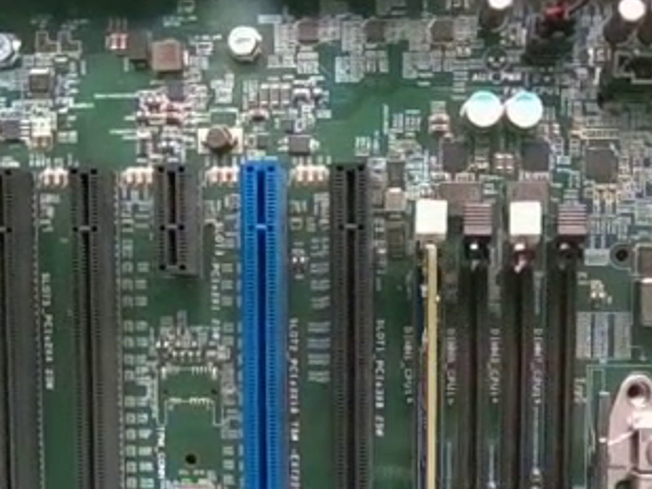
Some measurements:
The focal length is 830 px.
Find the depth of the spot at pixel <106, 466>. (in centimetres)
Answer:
19.4 cm
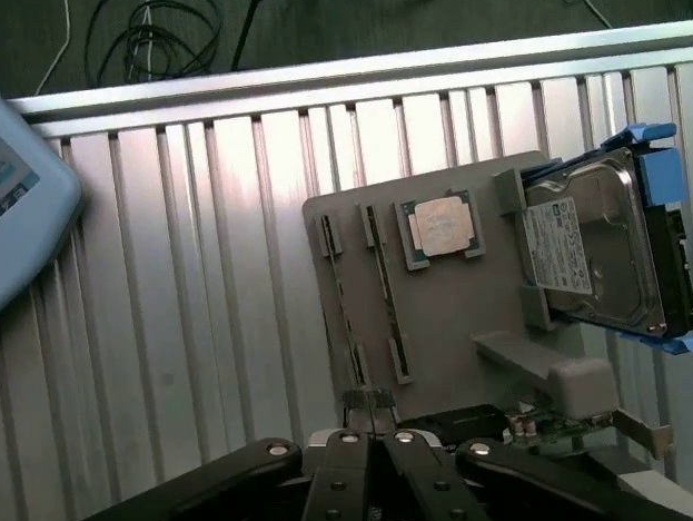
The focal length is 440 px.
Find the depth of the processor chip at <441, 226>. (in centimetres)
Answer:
34.9 cm
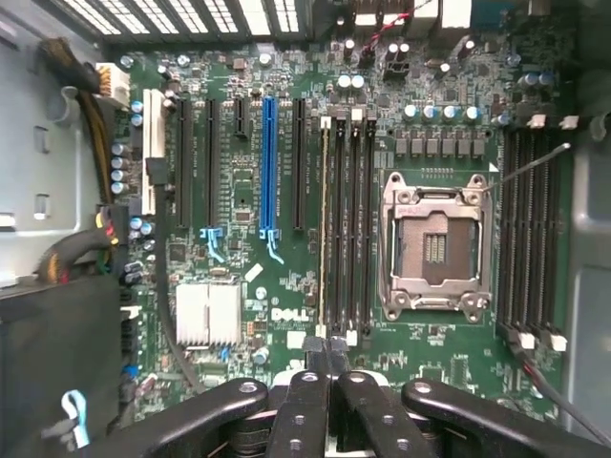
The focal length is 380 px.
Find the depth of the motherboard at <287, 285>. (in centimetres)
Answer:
26.9 cm
